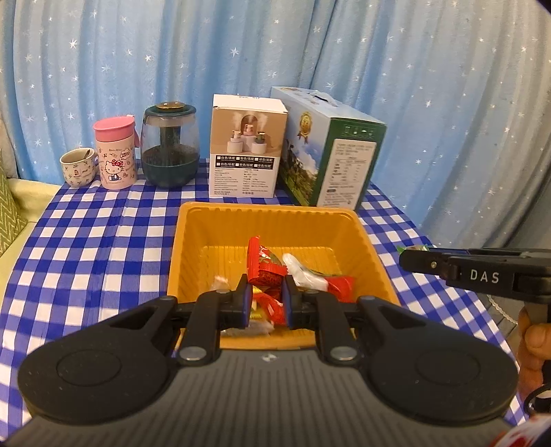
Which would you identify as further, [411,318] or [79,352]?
[411,318]

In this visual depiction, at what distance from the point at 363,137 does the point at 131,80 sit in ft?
2.174

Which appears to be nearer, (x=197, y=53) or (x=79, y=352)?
(x=79, y=352)

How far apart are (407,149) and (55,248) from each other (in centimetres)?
96.9

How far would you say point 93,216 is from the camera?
0.390 meters

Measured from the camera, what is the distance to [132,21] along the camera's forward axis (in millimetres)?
486

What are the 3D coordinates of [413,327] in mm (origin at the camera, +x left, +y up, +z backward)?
(-45, -34, -65)

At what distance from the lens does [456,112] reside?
0.672 metres

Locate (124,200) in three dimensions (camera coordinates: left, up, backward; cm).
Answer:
(27.8, 3.4, -44.0)

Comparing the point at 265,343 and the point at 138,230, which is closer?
the point at 265,343

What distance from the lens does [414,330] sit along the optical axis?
63 mm

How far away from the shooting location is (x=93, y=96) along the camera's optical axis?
0.625 meters

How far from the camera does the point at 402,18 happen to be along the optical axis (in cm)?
49.3

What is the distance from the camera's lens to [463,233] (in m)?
0.900

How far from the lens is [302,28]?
1.651ft

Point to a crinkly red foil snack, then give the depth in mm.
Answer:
[263, 267], 142 mm

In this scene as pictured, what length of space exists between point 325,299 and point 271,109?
1.298ft

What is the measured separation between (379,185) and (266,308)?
0.715 meters
